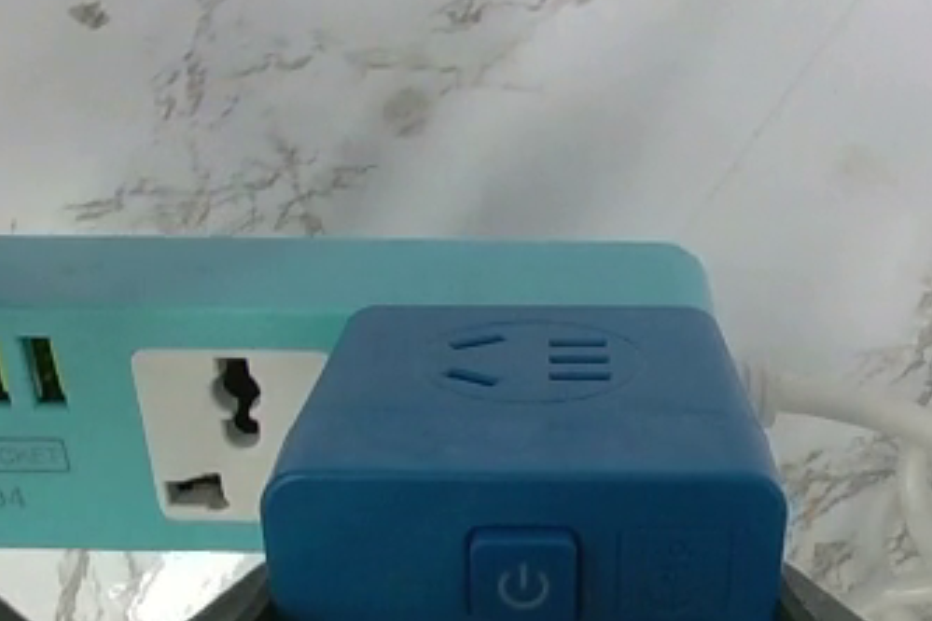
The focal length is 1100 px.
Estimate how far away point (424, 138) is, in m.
0.289
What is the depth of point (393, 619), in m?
0.127
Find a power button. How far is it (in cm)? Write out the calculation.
Position in the image: (524, 569)
Opposite edges: (471, 581), (577, 581)
Apparent size = 577 - 471 = 106 px
True size ≈ 1.2 cm
Distance = focal length * true size / apparent size = 1100 * 1.2 / 106 = 12.5 cm
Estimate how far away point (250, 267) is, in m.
0.187
